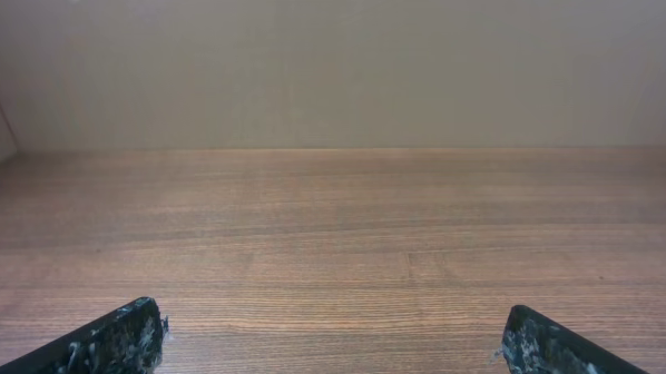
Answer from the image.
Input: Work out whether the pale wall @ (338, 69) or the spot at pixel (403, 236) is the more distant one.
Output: The pale wall @ (338, 69)
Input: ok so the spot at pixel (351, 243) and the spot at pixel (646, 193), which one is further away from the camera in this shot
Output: The spot at pixel (646, 193)
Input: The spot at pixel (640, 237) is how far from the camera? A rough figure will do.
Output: 40 cm
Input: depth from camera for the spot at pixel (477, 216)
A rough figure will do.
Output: 44 cm
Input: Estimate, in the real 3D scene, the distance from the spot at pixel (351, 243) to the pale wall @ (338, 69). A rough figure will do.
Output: 30 cm
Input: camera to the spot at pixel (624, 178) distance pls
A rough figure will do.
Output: 52 cm
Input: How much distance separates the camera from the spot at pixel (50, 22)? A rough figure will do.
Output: 54 cm
